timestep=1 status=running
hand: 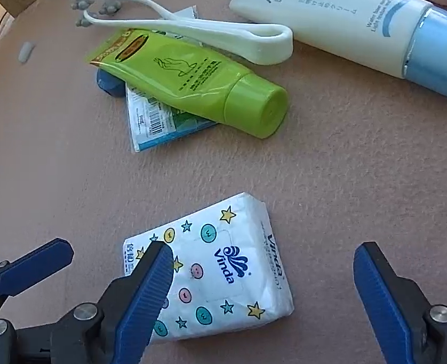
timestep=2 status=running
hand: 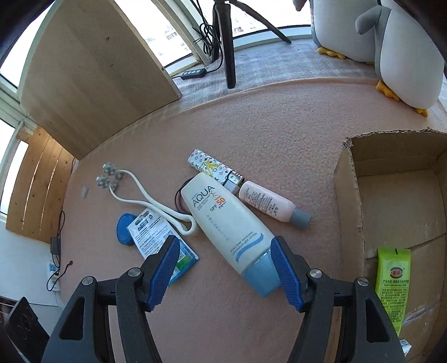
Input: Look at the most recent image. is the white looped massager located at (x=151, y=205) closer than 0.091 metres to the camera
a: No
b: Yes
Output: a
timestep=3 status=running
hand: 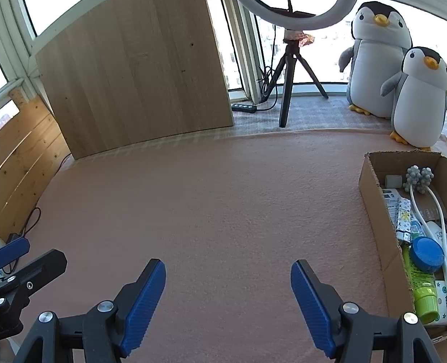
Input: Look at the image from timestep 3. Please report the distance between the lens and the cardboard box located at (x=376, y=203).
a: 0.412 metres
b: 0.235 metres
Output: b
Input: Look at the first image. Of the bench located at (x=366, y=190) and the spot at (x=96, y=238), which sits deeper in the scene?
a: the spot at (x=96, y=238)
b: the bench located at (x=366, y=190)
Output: a
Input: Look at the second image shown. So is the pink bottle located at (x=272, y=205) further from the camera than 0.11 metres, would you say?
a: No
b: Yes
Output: b
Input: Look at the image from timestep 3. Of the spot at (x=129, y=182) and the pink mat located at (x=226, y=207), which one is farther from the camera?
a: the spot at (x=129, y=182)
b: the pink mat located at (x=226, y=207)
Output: a
